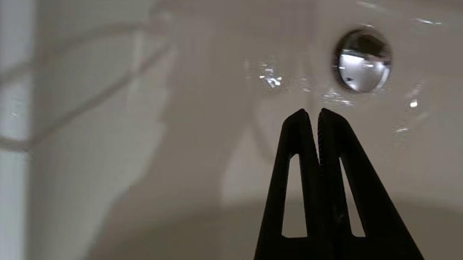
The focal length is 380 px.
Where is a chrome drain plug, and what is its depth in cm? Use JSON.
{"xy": [362, 59], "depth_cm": 38.9}
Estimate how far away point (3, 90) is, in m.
0.206
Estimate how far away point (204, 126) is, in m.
0.333
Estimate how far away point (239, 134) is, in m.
0.348
